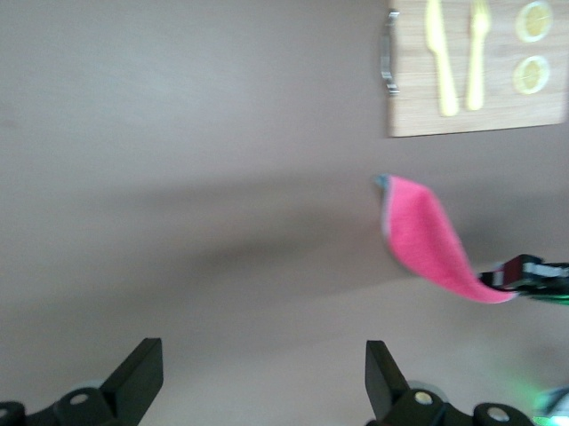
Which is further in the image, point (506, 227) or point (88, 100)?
point (506, 227)

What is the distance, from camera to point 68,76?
40.9 centimetres

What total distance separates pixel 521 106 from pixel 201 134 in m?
0.54

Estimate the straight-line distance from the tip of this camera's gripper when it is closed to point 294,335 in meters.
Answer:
0.44

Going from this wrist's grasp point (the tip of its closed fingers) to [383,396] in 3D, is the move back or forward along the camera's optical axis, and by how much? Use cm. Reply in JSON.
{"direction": "back", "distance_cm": 4.3}

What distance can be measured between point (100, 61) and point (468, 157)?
572 mm

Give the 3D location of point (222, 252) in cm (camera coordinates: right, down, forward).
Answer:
(-9.6, 5.3, 51.3)

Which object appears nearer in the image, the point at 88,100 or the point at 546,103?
the point at 88,100

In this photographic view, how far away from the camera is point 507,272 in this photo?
1.573ft

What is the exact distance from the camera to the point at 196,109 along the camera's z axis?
0.46m

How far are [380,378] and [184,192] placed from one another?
0.41 metres

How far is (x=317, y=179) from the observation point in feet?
1.73

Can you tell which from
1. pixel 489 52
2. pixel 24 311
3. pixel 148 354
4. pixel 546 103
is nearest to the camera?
pixel 148 354

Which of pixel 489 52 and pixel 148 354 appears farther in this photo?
pixel 489 52

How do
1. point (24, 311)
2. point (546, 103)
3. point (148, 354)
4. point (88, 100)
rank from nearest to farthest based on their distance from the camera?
point (148, 354) < point (88, 100) < point (24, 311) < point (546, 103)

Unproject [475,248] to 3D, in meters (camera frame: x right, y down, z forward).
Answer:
(0.351, 0.058, 0.640)

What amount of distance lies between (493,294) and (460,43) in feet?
1.24

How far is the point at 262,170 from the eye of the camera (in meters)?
0.50

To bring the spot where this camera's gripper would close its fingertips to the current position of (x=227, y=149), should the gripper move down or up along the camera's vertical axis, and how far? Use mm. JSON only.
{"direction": "up", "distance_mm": 156}

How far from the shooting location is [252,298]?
54.4cm

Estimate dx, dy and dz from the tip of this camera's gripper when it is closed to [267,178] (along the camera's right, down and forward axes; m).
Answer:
(-0.019, -0.118, 0.340)

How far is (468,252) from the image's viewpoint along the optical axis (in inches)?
25.16

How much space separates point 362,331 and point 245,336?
0.691 ft

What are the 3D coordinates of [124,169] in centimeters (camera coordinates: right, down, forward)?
(-21.3, -6.2, 45.1)

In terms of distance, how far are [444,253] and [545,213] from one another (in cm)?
29.7

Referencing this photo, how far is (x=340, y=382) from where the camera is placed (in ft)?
2.07

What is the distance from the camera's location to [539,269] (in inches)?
17.30
